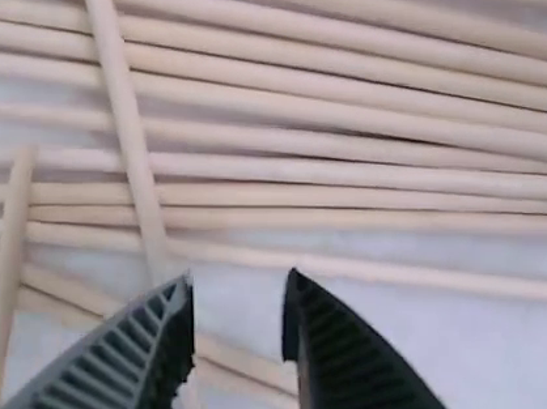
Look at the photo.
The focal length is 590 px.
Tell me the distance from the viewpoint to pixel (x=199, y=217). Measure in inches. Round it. Approximately 6 in
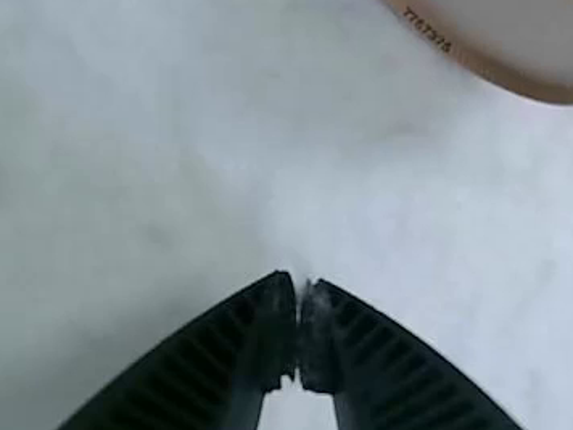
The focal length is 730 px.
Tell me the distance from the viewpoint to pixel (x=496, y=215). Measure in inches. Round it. Approximately 7 in
